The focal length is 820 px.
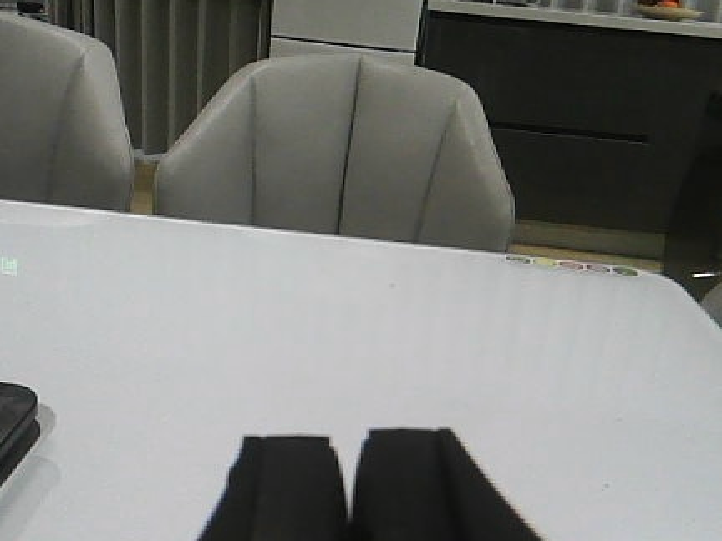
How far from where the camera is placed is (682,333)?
2.398ft

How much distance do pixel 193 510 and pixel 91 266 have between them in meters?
0.367

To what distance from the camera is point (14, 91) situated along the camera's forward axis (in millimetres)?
1156

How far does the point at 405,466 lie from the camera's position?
0.361ft

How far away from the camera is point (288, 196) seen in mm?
1172

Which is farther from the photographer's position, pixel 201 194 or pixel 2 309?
pixel 201 194

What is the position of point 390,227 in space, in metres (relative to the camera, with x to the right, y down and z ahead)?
(0.041, -0.060, 1.160)

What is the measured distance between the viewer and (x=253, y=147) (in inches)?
45.46

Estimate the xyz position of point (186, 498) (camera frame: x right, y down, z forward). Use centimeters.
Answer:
(-9.3, 12.2, 43.7)

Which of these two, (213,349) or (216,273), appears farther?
(216,273)

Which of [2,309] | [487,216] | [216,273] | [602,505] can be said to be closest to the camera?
[602,505]

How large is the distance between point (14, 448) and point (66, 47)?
0.892 metres

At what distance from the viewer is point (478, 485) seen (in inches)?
3.98

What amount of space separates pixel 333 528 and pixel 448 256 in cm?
77.5

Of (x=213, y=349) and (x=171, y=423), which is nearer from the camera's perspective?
(x=171, y=423)

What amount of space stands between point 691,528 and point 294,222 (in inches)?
31.25

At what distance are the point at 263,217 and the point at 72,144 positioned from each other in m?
0.277

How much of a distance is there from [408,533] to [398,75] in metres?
1.129

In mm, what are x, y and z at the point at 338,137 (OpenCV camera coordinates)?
(-33, -191, 1181)

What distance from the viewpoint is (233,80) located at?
1.169m

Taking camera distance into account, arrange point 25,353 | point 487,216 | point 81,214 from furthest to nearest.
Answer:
point 487,216, point 81,214, point 25,353

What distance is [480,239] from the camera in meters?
1.057

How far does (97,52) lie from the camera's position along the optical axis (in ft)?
3.854
